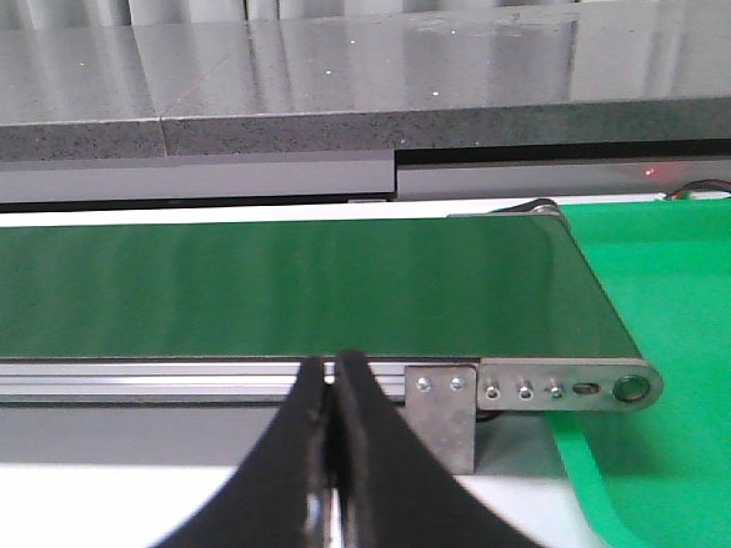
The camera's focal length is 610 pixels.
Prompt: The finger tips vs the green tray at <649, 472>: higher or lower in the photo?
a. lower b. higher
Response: b

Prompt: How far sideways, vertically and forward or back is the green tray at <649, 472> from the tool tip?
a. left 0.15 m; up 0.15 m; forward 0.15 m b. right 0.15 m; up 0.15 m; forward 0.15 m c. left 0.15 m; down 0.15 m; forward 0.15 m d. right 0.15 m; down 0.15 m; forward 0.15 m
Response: d

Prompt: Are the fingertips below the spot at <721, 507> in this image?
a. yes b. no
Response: b

